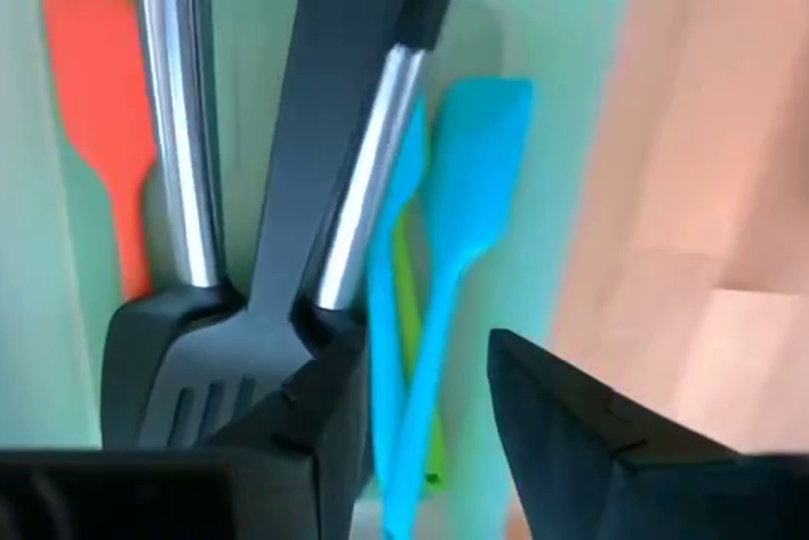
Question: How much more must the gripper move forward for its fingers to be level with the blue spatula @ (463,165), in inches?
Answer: ~2.8 in.

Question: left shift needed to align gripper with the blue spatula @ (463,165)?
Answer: Nope.

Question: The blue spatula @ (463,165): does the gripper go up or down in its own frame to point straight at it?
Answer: Up.

